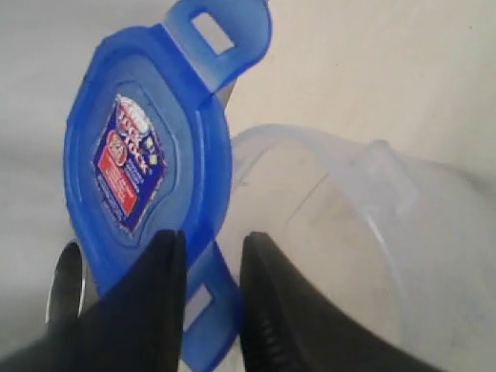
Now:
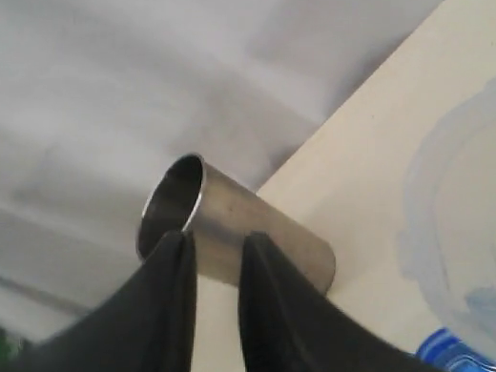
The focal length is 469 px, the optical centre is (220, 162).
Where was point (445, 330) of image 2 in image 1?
hidden
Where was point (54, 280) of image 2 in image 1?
out of view
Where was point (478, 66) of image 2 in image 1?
[292, 79]
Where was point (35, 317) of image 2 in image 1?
out of view
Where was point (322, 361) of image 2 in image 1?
on the gripper
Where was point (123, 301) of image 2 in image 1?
on the gripper
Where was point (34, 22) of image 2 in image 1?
out of view
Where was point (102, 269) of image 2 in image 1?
out of view
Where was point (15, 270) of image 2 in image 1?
out of view
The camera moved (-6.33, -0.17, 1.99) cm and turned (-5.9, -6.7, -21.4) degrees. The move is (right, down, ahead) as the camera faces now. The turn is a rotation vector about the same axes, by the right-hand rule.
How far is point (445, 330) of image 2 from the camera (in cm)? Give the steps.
In image 1: hidden, so can't triangulate
Depth ≈ 29.4 cm
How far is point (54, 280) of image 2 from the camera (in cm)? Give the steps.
In image 1: out of view, so can't triangulate
Depth ≈ 59.9 cm
